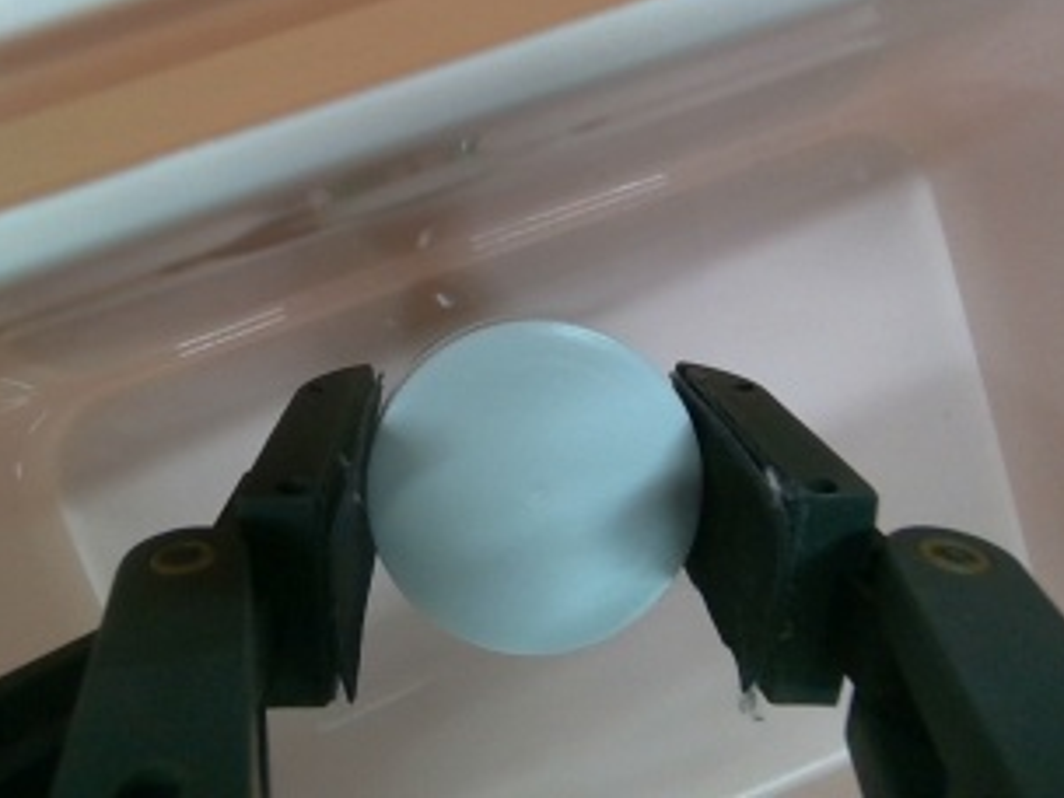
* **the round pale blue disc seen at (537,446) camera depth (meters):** 0.08
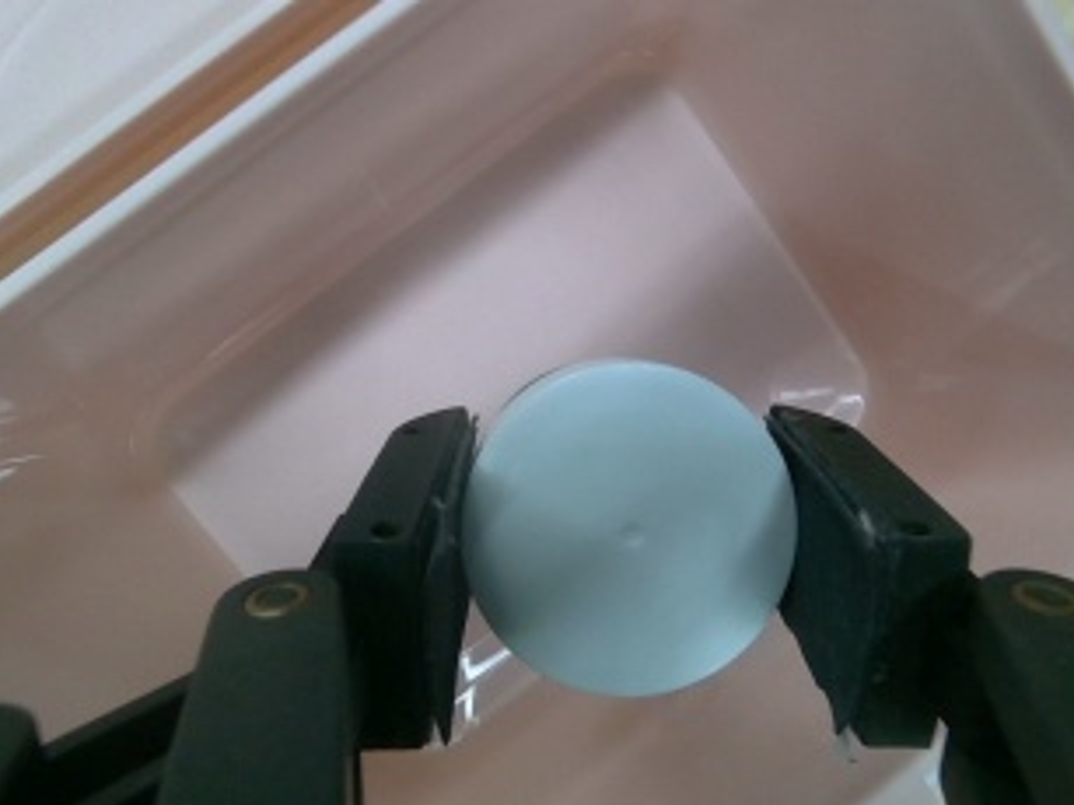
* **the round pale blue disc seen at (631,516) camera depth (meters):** 0.08
